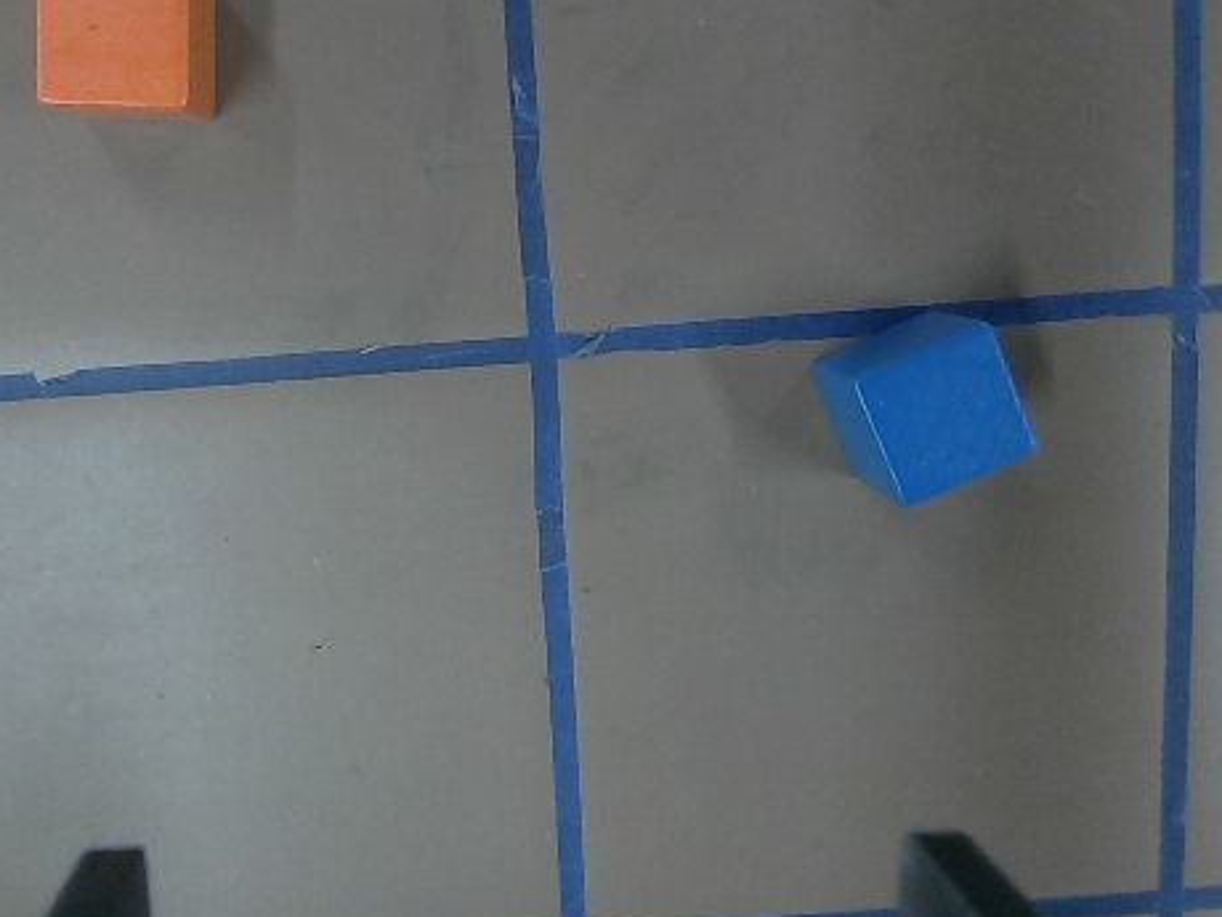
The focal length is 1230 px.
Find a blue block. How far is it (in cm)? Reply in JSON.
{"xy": [925, 402], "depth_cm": 40.9}
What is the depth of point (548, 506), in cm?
46.8
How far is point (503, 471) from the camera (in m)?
0.466
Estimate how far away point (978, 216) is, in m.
0.449
